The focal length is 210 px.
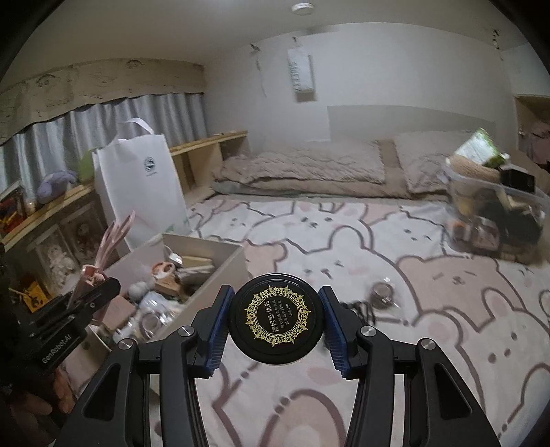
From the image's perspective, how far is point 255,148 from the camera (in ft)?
4.55

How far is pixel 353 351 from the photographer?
6.8 centimetres

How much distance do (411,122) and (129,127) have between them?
156.4 cm

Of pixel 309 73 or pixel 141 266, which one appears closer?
pixel 141 266

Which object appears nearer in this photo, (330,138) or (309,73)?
(309,73)

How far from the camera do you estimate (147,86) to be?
0.82 meters

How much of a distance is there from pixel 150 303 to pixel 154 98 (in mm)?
1209

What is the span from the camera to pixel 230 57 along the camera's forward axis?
1.06 meters

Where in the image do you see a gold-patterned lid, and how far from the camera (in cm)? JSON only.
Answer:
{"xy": [277, 318], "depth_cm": 9.5}

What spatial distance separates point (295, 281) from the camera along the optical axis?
0.11 m

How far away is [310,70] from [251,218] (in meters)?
0.92

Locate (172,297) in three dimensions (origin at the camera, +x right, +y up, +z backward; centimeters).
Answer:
(-21.5, -12.4, -38.6)

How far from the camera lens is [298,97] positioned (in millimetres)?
1100

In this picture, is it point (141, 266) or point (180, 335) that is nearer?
point (180, 335)

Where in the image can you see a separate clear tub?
(495, 220)

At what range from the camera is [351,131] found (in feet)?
3.56

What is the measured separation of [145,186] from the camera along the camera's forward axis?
19.77 inches

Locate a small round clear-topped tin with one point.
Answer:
(382,294)

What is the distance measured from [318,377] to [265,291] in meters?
0.24

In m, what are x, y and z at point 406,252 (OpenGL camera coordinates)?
(0.326, -0.040, -0.465)
